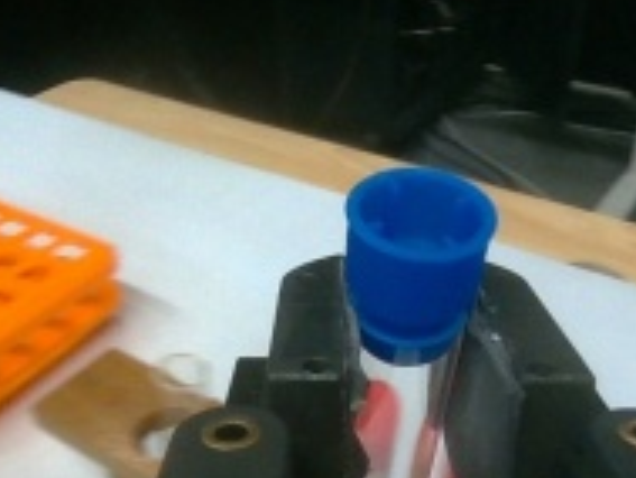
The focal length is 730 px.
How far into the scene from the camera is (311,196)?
500 millimetres

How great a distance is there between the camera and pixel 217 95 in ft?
6.042

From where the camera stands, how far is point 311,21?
5.415 ft

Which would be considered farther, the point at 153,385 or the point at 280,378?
the point at 153,385

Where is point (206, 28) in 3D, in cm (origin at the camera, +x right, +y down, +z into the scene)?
(-26.1, -49.3, 175.7)

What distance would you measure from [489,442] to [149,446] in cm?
16.2

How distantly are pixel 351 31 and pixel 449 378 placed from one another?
5.286 ft

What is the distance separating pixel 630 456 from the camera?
6.5cm

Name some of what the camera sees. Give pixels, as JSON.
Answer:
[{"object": "blue cap", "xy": [418, 260]}]

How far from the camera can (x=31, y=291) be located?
13.46 inches

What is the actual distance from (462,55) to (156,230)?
178.4 centimetres

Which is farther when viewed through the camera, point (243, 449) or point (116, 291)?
point (116, 291)

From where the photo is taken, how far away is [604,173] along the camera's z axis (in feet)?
5.914

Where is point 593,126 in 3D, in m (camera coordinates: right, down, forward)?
(0.757, -0.307, 2.016)

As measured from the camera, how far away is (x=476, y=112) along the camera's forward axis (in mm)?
2111

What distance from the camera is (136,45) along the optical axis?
1.790 metres

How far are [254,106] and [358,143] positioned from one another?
0.274 m

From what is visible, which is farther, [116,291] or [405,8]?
[405,8]
